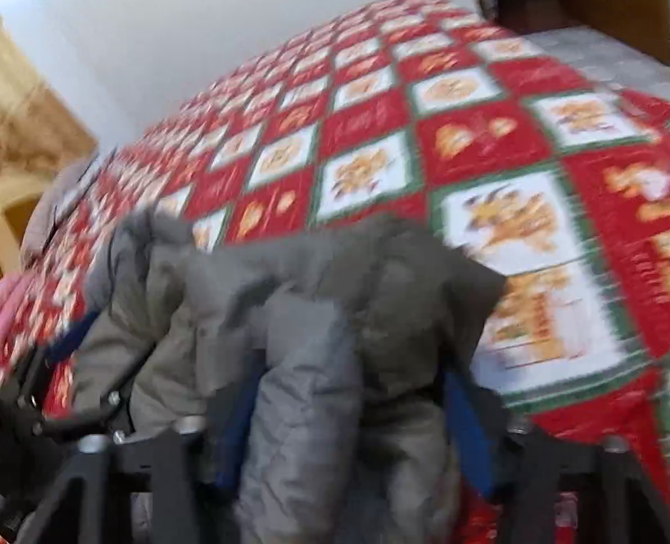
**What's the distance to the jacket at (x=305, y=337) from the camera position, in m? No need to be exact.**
0.10

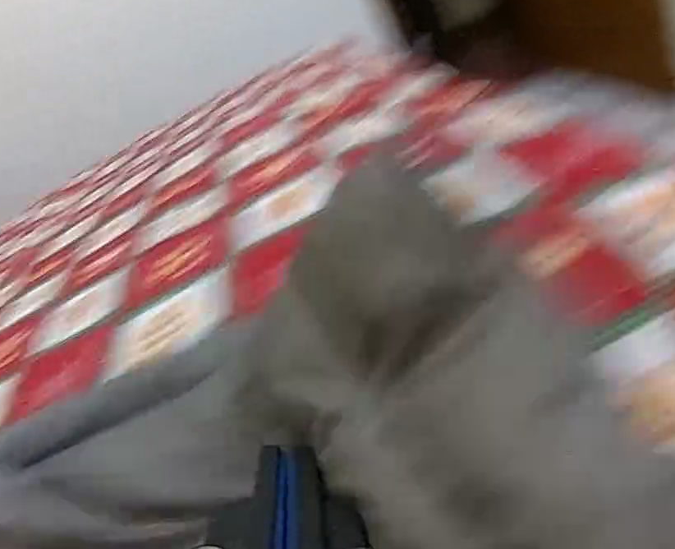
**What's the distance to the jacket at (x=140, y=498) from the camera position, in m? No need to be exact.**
0.16

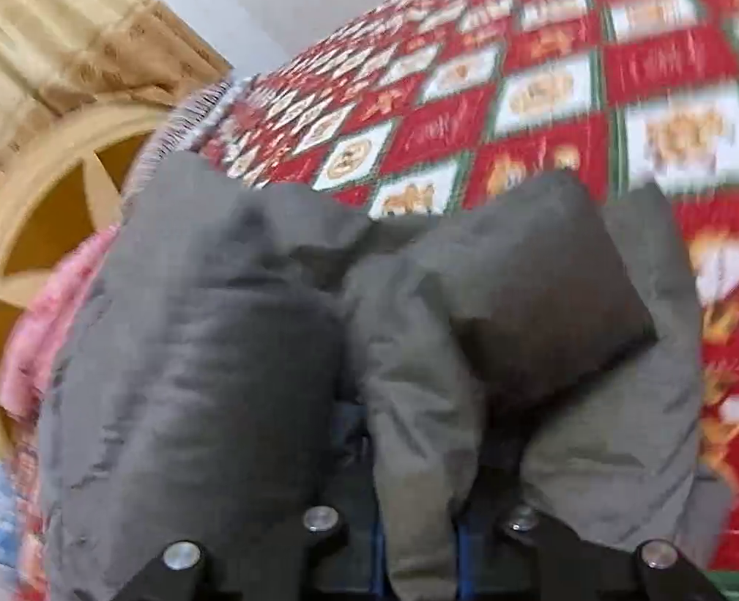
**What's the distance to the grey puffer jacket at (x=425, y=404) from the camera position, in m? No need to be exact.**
0.09

